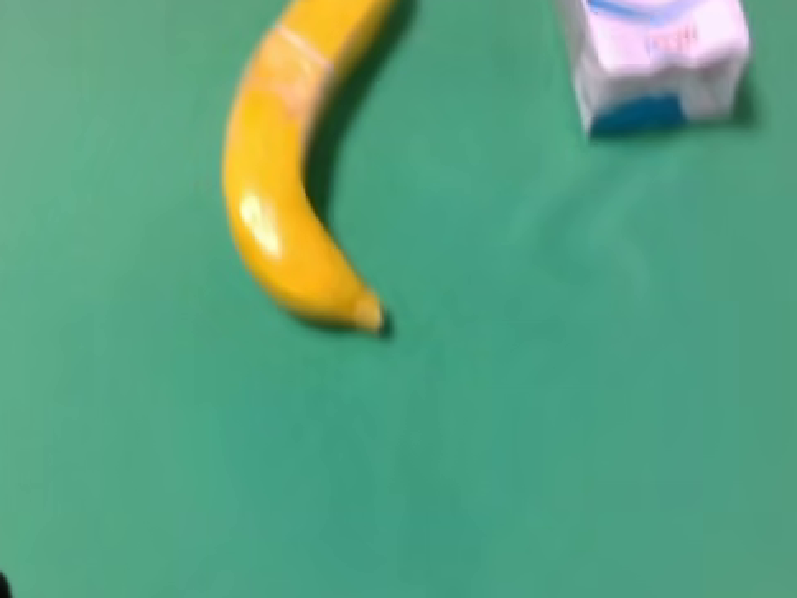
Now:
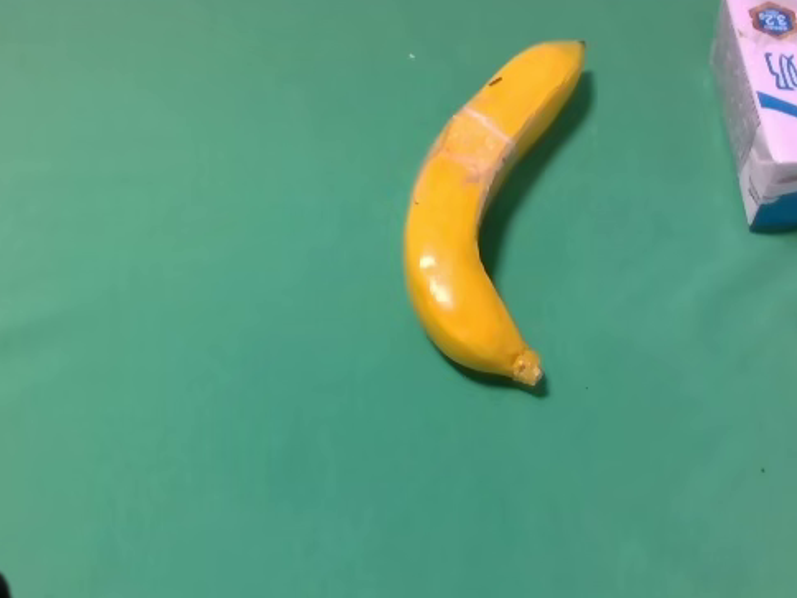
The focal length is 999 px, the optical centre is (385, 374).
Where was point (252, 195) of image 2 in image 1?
[52, 137]
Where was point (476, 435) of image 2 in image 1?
[320, 391]
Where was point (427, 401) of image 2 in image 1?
[265, 358]
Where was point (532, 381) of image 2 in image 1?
[374, 325]
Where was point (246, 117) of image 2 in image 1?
[36, 45]
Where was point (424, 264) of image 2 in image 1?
[246, 215]
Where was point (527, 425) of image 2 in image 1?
[372, 375]
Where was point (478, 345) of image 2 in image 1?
[312, 295]
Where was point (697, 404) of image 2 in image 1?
[541, 335]
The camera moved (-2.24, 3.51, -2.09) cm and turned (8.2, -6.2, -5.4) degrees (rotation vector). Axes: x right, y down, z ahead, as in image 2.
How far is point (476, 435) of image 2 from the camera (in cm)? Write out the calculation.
Same point in image 1: (320, 391)
Lens distortion: small
Corrected for the turn = (320, 391) rotated by (-8.2, 6.2, 5.4) degrees = (420, 534)
Parallax in y = 534 - 435 = 99 px
Pixels from centre = 534 - 374 = 160 px
Depth = (focal length * move down - pixels from centre * move ahead) / parallax = (999 * 3.51 - 160 * (-2.09)) / 99 = (3506.49 - (-334.4)) / 99 = 3840.89 / 99 = 38.8 cm
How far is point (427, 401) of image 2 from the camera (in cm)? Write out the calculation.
Same point in image 1: (265, 358)
Lens distortion: small
Corrected for the turn = (265, 358) rotated by (-8.2, 6.2, 5.4) degrees = (368, 495)
Parallax in y = 495 - 401 = 94 px
Pixels from centre = 495 - 374 = 121 px
Depth = (focal length * move down - pixels from centre * move ahead) / parallax = (999 * 3.51 - 121 * (-2.09)) / 94 = (3506.49 - (-252.89)) / 94 = 3759.38 / 94 = 40.0 cm
